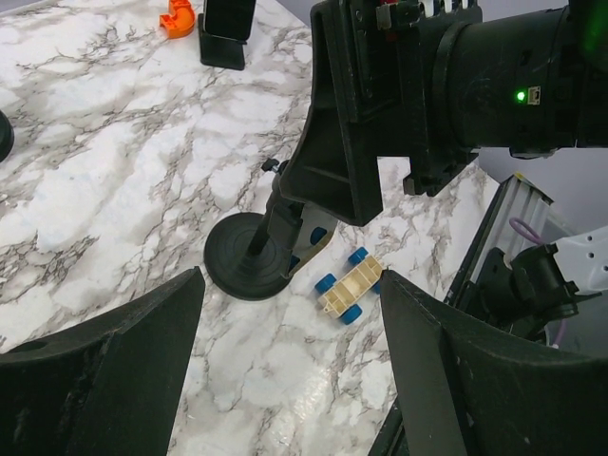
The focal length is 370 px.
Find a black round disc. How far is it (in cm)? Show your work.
Location: (250, 277)
Opposite edges: (223, 219), (263, 299)
Size in the image = sqrt((263 - 223)^2 + (299 - 219)^2) = 89 px
Real size ≈ 10.8 cm
Depth = focal length * real size / size in the image = 370 * 10.8 / 89 = 44.9 cm
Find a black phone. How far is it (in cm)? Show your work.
Location: (229, 18)
Opposite edges: (204, 20), (252, 20)
Size in the image = 252 - 204 = 48 px
Real size ≈ 7.0 cm
Depth = focal length * real size / size in the image = 370 * 7.0 / 48 = 54.0 cm
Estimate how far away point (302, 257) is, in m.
0.31
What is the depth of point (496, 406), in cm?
6.1
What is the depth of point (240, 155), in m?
0.52
